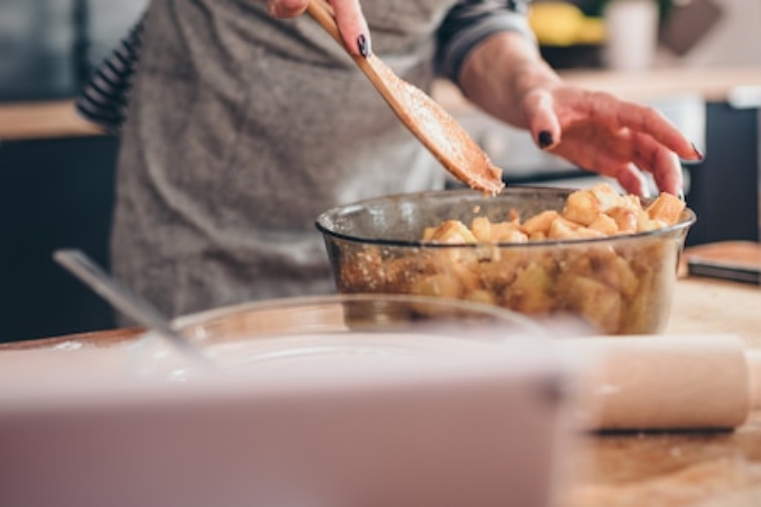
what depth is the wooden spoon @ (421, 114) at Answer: about 1189 millimetres
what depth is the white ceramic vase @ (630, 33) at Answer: about 2989 millimetres
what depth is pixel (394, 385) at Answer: about 714 millimetres
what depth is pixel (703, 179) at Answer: about 2795 millimetres
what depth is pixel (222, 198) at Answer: about 1515 millimetres
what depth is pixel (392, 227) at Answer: about 1152 millimetres
